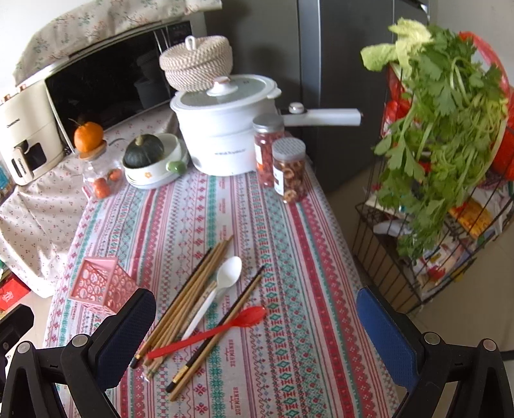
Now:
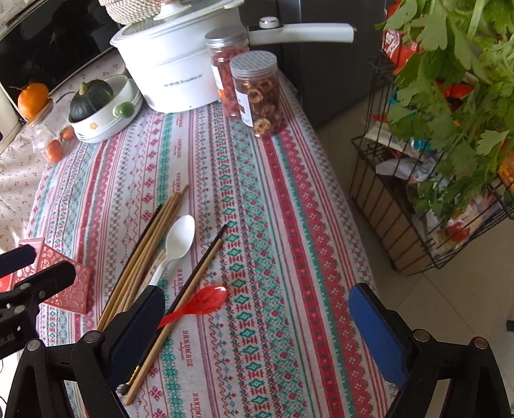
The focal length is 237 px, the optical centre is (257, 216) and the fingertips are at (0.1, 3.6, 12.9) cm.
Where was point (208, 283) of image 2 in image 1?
[249, 305]
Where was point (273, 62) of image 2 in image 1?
[303, 149]
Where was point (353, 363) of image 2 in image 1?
[356, 361]
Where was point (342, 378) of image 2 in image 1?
[348, 372]
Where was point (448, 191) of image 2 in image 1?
[417, 239]
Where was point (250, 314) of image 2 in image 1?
[281, 327]
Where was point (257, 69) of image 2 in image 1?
[292, 154]
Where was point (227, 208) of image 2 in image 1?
[264, 254]
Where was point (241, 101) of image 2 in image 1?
[277, 175]
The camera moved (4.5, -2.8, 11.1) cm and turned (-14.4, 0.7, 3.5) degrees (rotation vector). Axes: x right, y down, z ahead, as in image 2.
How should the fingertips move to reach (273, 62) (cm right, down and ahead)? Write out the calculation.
Same point in image 1: (303, 149)
Lens distortion: noticeable, but triangulation still works here
With the camera's turn undone = (303, 149) rotated by (14.4, -0.7, -3.5) degrees = (298, 75)
Disparity in x = 298 - 273 = 25 px
Pixels from centre = 298 - 257 = 41 px
Depth = (focal length * move right - pixels from centre * move ahead) / disparity = (237 * 4.5 - 41 * 11.1) / 25 = (1066.5 - 455.1) / 25 = 611.4 / 25 = 24.5 cm
Right of the camera ~ 1.9 cm
Down from the camera ~ -18.7 cm
Offset = (right, down, depth) - fingertips = (1.9, -18.7, 24.5) - (0.1, 3.6, 12.9) = (1.8, -22.3, 11.6) cm
Between the fingers? no
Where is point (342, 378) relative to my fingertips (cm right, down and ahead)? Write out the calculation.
Same point in image 1: (348, 372)
Lens distortion: noticeable, but triangulation still works here
With the camera's turn undone = (348, 372) rotated by (14.4, -0.7, -3.5) degrees = (341, 292)
Disparity in y = 292 - 378 = -86 px
Pixels from centre = 292 - 216 = 76 px
Depth = (focal length * move down - pixels from centre * move ahead) / disparity = (237 * (-2.8) - 76 * 11.1) / (-86) = (-663.6 - 843.6) / (-86) = -1507.2 / (-86) = 17.5 cm
Right of the camera ~ 8.1 cm
Down from the camera ~ 15.4 cm
Offset = (right, down, depth) - fingertips = (8.1, 15.4, 17.5) - (0.1, 3.6, 12.9) = (8.0, 11.8, 4.6) cm
Between the fingers? no
